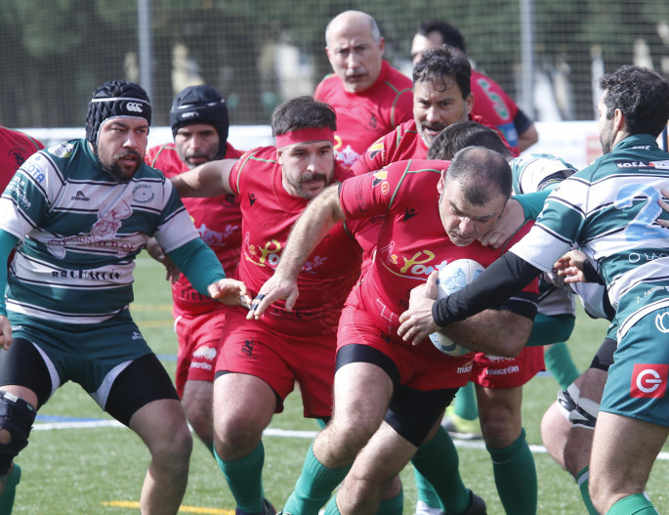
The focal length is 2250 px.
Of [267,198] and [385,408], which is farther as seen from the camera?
[267,198]

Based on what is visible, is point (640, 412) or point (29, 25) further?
point (29, 25)

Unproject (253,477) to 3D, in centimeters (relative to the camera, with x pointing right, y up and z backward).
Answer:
(-38, -102, -1048)

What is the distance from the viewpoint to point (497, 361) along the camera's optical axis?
10.7 m

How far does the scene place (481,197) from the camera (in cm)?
859

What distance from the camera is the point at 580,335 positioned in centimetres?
2546

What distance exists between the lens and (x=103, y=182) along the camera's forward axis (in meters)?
9.90

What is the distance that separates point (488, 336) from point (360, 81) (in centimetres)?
480

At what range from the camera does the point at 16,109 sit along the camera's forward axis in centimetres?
5120

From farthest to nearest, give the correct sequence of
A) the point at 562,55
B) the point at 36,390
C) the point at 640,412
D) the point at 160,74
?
the point at 160,74 → the point at 562,55 → the point at 36,390 → the point at 640,412

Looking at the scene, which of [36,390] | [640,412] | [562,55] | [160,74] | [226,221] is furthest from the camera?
[160,74]

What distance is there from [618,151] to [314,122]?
252 cm

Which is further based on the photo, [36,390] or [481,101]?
[481,101]

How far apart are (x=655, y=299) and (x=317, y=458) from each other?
1.90 meters

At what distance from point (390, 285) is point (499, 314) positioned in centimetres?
69

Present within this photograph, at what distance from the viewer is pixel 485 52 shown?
4831 centimetres

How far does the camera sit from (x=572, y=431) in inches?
369

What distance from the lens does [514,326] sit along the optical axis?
8.86 meters

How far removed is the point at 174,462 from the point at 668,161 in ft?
9.01

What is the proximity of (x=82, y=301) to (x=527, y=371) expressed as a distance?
2297 millimetres

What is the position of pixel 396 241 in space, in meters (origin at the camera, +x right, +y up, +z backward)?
(0.25, 0.06, -9.29)

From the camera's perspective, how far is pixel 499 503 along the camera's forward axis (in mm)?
13190

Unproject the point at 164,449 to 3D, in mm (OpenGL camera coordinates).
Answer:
(-730, -823, -9671)
